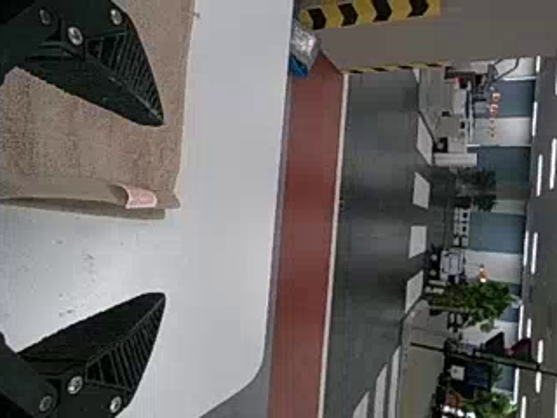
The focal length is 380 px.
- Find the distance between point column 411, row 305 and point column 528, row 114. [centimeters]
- Roughly 883.4 centimeters.
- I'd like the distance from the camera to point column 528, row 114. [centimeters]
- I'd estimate 1146.9 centimeters.
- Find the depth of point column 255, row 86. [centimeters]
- Its depth is about 45.6 centimeters.
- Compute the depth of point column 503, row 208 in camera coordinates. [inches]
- That's 522.2 inches.
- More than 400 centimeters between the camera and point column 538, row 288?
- Yes
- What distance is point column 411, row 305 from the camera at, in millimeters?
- It's 6642 millimeters away.
